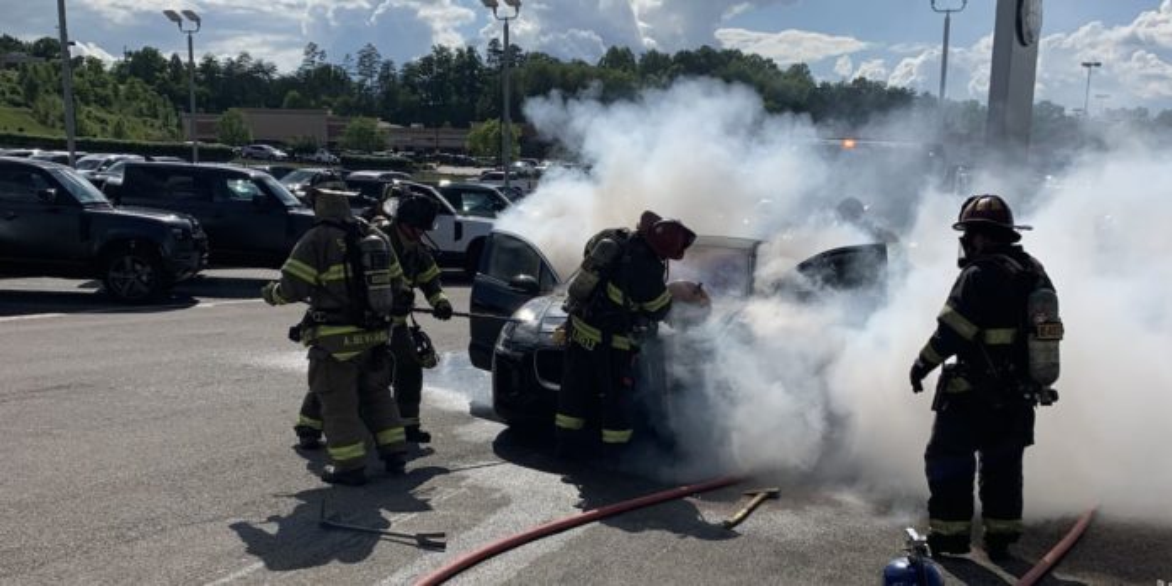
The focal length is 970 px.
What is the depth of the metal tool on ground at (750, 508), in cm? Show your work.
Edge pixels: (721, 525), (776, 487)
True size: about 37.4 cm
Size in pixels = sqrt((776 - 721)^2 + (525 - 487)^2) = 67 px
Depth = focal length * true size / size in pixels = 970 * 37.4 / 67 = 541.5 cm
